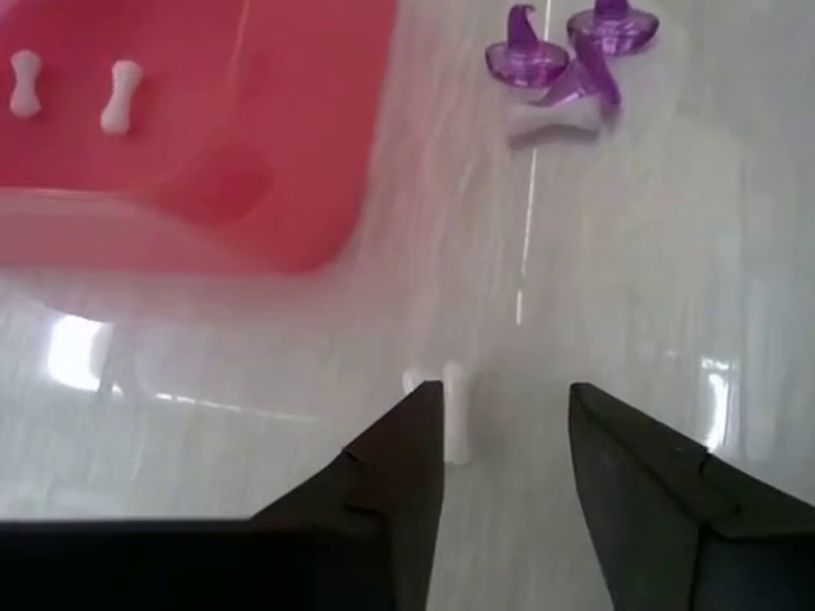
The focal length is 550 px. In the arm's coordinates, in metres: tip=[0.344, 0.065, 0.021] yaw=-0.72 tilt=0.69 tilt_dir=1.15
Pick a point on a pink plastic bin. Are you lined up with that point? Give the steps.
Pink plastic bin: pixel (221, 194)
Where the gripper would land if lowered straight down: (525, 420)
Gap right in the picture ≈ -0.047 m
Gap up in the picture ≈ 0.035 m
Picture right, in the arm's axes = (cos(yaw), sin(yaw)) = (cos(-0.72), sin(-0.72)) = (0.752, -0.659)
Picture up, in the arm's axes = (-sin(yaw), cos(yaw)) = (0.659, 0.752)
Move = gap right × picture right + gap up × picture up = -0.047 × (0.752, -0.659) + 0.035 × (0.659, 0.752) = (-0.012, 0.057) m
Target = tip + move = (0.344, 0.065) + (-0.012, 0.057) = (0.332, 0.122) m
Distance to move = √((-0.012)² + 0.057²) = 0.058 m
Lined up (within 0.02 m)? 0.058 ≥ 0.02, so no
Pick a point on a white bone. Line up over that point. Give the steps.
White bone: pixel (126, 68)
Where the gripper would land if lowered straight down: (525, 420)
Gap right in the picture ≈ -0.126 m
Gap up in the picture ≈ 0.117 m
Picture right, in the arm's axes = (cos(yaw), sin(yaw)) = (cos(-0.72), sin(-0.72)) = (0.752, -0.659)
Picture up, in the arm's axes = (-sin(yaw), cos(yaw)) = (0.659, 0.752)
Move = gap right × picture right + gap up × picture up = -0.126 × (0.752, -0.659) + 0.117 × (0.659, 0.752) = (-0.018, 0.171) m
Target = tip + move = (0.344, 0.065) + (-0.018, 0.171) = (0.326, 0.236) m
Distance to move = √((-0.018)² + 0.171²) = 0.172 m
Lined up already (within 0.02 m)? 0.172 ≥ 0.02, so no
